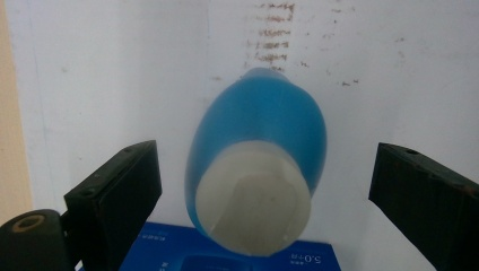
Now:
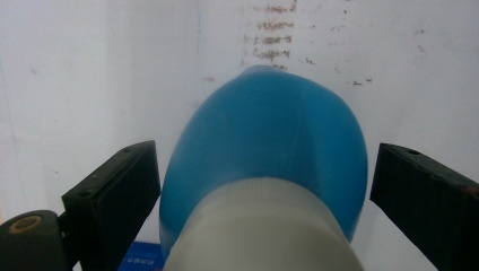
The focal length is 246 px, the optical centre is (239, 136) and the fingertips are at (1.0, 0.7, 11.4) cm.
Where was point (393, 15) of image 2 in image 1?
[377, 24]
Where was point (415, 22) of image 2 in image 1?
[396, 31]
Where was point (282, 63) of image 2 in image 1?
[280, 66]
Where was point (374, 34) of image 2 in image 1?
[360, 41]
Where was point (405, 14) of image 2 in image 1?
[387, 24]
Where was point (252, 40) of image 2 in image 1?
[254, 45]
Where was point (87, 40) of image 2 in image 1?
[109, 42]
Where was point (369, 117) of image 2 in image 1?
[357, 114]
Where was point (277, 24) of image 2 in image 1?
[276, 31]
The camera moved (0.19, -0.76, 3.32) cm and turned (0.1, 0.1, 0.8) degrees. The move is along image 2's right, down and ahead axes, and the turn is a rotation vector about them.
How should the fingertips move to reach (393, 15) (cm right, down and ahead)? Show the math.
Same point in image 1: (377, 24)
Lens distortion: small
Without the rotation = (377, 24) rotated by (-0.1, -0.1, -0.8) degrees = (375, 23)
Parallax in x = 375 - 393 = -18 px
Pixels from centre = 375 - 239 = 136 px
Depth = (focal length × move right - pixels from centre × move ahead) / parallax = (246 × 0.19 - 136 × 3.32) / (-18) = (46.74 - 451.52) / (-18) = -404.78 / (-18) = 22.5 cm
Right of the camera ≈ 14.2 cm
Down from the camera ≈ -11.2 cm
Offset = (right, down, depth) - fingertips = (14.2, -11.2, 22.5) - (1.0, 0.7, 11.4) = (13.2, -11.9, 11.1) cm
Between the fingers? no
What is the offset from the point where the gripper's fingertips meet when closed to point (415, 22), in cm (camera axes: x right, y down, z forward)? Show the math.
Same point in image 1: (396, 31)
Lens distortion: small
Without the rotation = (396, 31) rotated by (-0.1, -0.1, -0.8) degrees = (394, 29)
Parallax in x = 394 - 415 = -21 px
Pixels from centre = 394 - 239 = 155 px
Depth = (focal length × move right - pixels from centre × move ahead) / parallax = (246 × 0.19 - 155 × 3.32) / (-21) = (46.74 - 514.6) / (-21) = -467.86 / (-21) = 22.3 cm
Right of the camera ≈ 16.1 cm
Down from the camera ≈ -10.5 cm
Offset = (right, down, depth) - fingertips = (16.1, -10.5, 22.3) - (1.0, 0.7, 11.4) = (15.1, -11.2, 10.9) cm
Between the fingers? no
